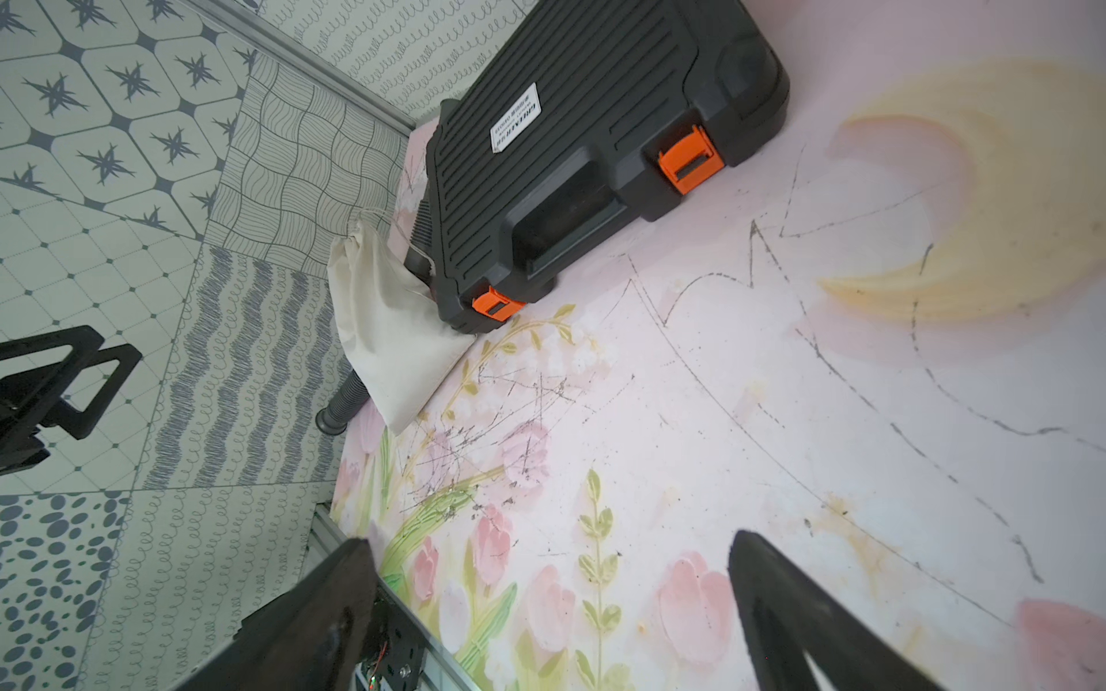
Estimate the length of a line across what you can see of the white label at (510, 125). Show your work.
True size ≈ 6.9 cm
Edges: (491, 147), (537, 96)
Size in pixels = √((537 − 491)² + (147 − 96)²) = 69 px
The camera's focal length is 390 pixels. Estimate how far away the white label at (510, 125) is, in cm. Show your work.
Distance = focal length × true size ÷ size in pixels = 390 × 6.9 ÷ 69 = 39.0 cm
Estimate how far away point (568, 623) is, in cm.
34.3
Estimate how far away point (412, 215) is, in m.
0.70
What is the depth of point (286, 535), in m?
0.71
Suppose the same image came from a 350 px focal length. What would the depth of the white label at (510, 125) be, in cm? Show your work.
Distance = focal length × true size ÷ size in pixels = 350 × 6.9 ÷ 69 = 35.0 cm
